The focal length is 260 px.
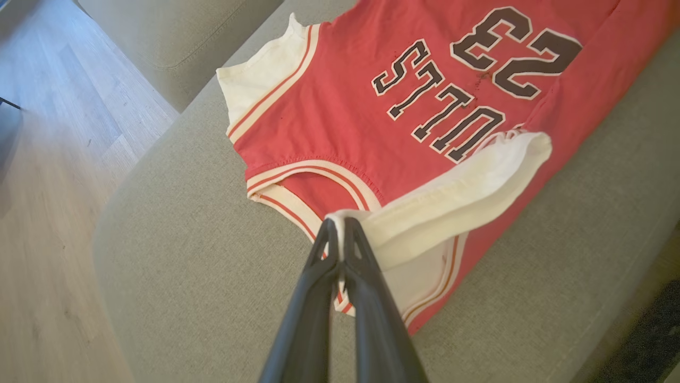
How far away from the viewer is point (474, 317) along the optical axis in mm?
184

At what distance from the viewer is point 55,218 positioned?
3.107 ft

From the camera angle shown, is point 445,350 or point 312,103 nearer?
point 445,350

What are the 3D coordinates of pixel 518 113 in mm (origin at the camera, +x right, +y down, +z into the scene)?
(144, -56, 204)

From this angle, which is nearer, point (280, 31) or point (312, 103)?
point (312, 103)

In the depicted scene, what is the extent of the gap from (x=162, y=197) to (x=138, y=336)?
0.149 meters

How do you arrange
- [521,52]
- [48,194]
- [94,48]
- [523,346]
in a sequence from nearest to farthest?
[523,346] → [521,52] → [48,194] → [94,48]

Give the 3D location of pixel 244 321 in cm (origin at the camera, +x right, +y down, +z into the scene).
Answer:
(-8.1, 11.8, 22.1)

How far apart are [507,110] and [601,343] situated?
18.6cm

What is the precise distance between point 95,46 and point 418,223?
198.5 cm

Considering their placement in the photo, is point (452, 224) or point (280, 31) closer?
point (452, 224)

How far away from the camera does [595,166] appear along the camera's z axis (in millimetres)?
193

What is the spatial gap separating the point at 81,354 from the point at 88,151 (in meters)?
0.755

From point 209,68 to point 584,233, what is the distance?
0.586 metres

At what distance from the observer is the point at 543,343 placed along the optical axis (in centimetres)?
17.5

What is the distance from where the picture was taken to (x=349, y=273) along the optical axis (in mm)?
76

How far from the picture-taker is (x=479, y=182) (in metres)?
0.118

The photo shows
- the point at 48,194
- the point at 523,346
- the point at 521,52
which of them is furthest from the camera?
the point at 48,194

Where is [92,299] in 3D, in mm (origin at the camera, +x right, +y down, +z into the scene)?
(-773, 361, 776)

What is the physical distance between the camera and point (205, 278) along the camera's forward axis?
0.809ft

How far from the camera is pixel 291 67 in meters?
0.294

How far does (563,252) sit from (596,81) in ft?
0.417

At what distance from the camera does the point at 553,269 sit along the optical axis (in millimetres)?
183
